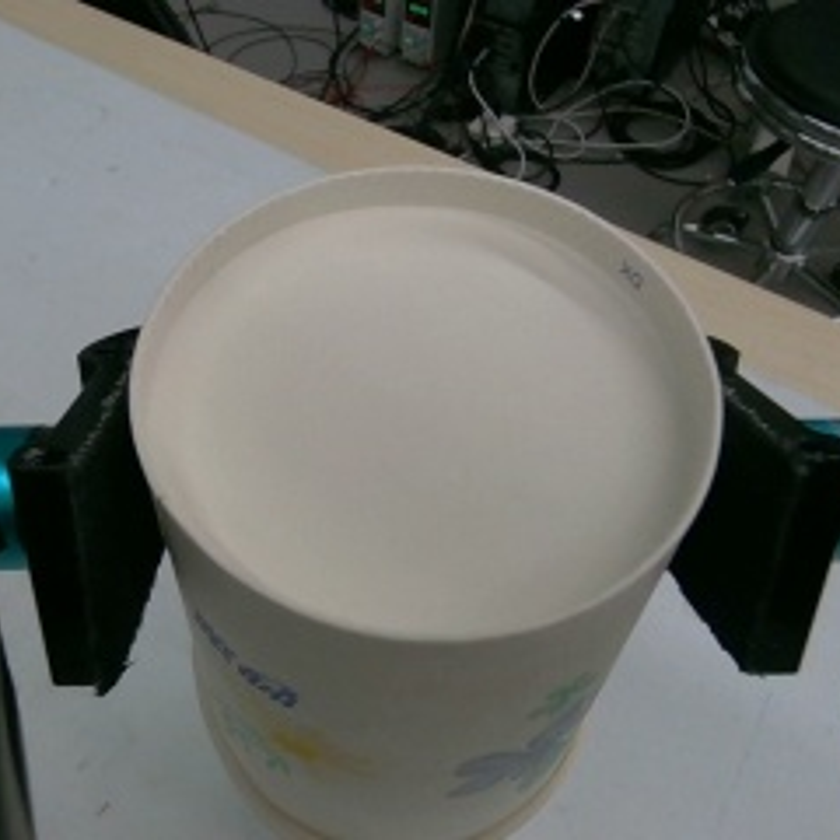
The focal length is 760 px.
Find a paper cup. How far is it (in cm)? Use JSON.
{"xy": [428, 393], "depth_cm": 8.9}
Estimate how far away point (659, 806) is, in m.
0.223
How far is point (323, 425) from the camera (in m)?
0.087
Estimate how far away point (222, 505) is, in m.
0.081
